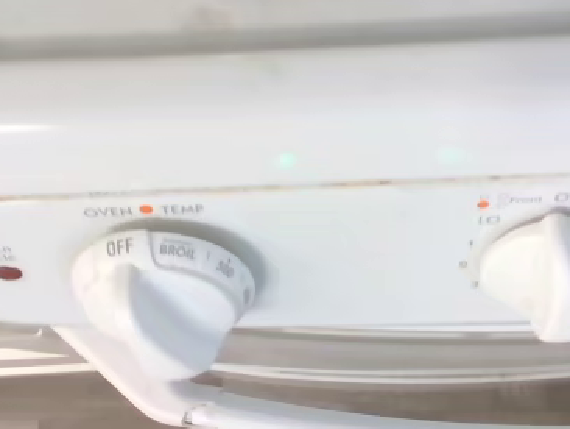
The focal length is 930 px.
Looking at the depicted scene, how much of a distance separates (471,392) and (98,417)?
18.45 inches

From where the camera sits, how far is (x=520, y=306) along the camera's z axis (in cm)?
30.6

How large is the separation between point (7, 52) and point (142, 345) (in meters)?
0.097

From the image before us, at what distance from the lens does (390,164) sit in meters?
0.273

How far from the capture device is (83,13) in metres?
0.275

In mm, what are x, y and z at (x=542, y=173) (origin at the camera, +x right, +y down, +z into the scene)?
(76, -12, 276)

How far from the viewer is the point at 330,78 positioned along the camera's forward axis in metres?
0.261

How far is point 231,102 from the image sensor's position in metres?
0.260

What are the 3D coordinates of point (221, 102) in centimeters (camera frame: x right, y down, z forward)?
(-1.8, -3.1, 26.0)

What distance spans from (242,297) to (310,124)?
0.245 ft

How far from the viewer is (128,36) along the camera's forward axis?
0.274 m

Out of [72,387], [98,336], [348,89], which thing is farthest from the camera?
[72,387]

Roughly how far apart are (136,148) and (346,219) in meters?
0.071

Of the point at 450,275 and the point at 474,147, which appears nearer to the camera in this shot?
the point at 474,147

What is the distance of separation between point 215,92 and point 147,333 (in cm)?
8.1

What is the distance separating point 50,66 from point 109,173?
1.37 inches

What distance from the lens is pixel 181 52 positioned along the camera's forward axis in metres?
0.271

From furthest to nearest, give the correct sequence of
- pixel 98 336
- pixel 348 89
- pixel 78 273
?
1. pixel 98 336
2. pixel 78 273
3. pixel 348 89

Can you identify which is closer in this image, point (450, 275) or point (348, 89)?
point (348, 89)

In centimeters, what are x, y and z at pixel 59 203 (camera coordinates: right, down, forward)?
(-6.9, -0.3, 28.7)

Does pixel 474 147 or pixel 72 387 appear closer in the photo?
pixel 474 147

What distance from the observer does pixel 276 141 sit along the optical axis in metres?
0.265

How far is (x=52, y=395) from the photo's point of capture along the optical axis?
1.196 meters
